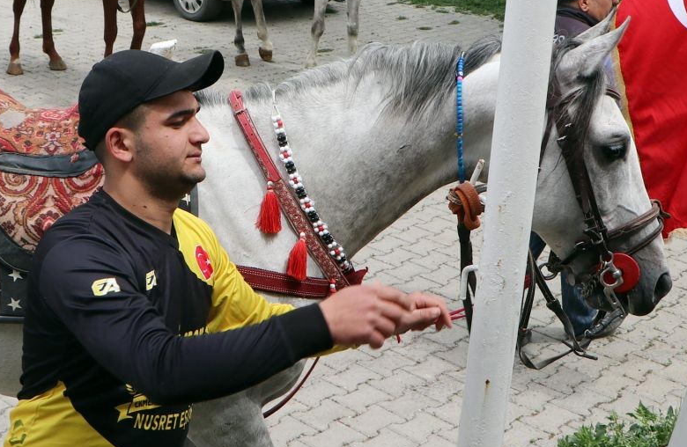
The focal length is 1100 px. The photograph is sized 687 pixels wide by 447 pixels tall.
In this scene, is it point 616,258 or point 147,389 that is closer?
point 147,389

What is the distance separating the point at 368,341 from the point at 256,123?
1.55 meters

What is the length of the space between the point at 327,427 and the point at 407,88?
2.48 m

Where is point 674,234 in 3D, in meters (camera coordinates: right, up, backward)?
(1.35, -0.04, -4.61)

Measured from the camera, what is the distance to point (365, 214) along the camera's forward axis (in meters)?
3.63

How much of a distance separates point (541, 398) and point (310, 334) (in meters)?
4.08

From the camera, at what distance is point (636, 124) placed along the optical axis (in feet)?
15.1

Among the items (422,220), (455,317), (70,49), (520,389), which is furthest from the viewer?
(70,49)

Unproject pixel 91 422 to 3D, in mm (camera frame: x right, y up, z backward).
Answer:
(-581, -459, -2526)

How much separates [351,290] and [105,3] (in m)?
9.71

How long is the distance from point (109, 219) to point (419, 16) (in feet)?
41.3

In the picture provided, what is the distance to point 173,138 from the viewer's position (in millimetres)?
2447

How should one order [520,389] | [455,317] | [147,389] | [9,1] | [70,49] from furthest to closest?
[9,1], [70,49], [520,389], [455,317], [147,389]

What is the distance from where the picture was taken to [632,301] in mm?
3801

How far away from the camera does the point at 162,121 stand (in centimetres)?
244

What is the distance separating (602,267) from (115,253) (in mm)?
1936

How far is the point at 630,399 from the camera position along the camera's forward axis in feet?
19.7

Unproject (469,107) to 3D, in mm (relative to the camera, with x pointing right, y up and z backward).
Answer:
(407, 376, -3583)

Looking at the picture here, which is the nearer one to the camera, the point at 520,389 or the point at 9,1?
the point at 520,389

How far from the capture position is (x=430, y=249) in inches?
312

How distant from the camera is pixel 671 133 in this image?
15.2ft

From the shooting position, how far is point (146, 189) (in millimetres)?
2485

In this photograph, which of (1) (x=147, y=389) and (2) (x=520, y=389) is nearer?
(1) (x=147, y=389)
